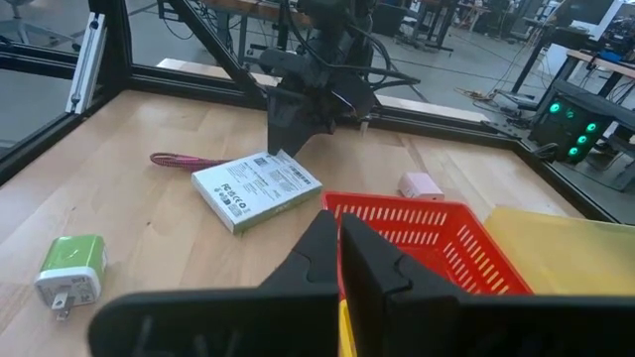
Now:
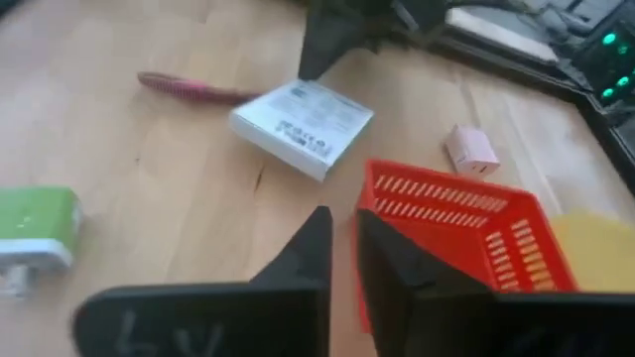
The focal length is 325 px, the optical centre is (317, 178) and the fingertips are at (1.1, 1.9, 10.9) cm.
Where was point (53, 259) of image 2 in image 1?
[88, 282]
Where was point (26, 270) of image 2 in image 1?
[67, 297]
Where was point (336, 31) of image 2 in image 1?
[290, 113]
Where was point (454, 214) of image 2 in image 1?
[409, 233]
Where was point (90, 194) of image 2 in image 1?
[112, 248]
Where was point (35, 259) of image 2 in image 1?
[77, 282]
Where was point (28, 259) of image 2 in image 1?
[72, 281]
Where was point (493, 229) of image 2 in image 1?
[445, 242]
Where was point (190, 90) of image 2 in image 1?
[188, 163]
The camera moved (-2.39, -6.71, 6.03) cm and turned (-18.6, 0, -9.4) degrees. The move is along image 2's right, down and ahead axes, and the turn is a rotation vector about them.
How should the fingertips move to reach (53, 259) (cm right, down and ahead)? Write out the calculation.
In image 1: (88, 282)
Lens distortion: small
Corrected for the turn = (88, 282) rotated by (18.6, 0, 9.4) degrees = (90, 137)
Disparity in y = 137 - 259 = -122 px
Pixels from centre = 137 - 178 = -41 px
Depth = (focal length * move down - pixels from centre * move ahead) / disparity = (325 * (-6.71) - (-41) * 6.03) / (-122) = (-2180.75 - (-247.23)) / (-122) = -1933.52 / (-122) = 15.8 cm
Right of the camera ~ -13.0 cm
Down from the camera ~ 4.0 cm
Offset = (right, down, depth) - fingertips = (-13.0, 4.0, 15.8) - (1.1, 1.9, 10.9) = (-14.1, 2.1, 4.9) cm
Between the fingers? no
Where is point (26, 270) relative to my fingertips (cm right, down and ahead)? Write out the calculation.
In image 1: (67, 297)
Lens distortion: small
Corrected for the turn = (67, 297) rotated by (18.6, 0, 9.4) degrees = (71, 147)
Disparity in y = 147 - 270 = -123 px
Pixels from centre = 147 - 178 = -31 px
Depth = (focal length * move down - pixels from centre * move ahead) / disparity = (325 * (-6.71) - (-31) * 6.03) / (-123) = (-2180.75 - (-186.93)) / (-123) = -1993.82 / (-123) = 16.2 cm
Right of the camera ~ -14.7 cm
Down from the camera ~ 4.7 cm
Offset = (right, down, depth) - fingertips = (-14.7, 4.7, 16.2) - (1.1, 1.9, 10.9) = (-15.8, 2.8, 5.3) cm
Between the fingers? no
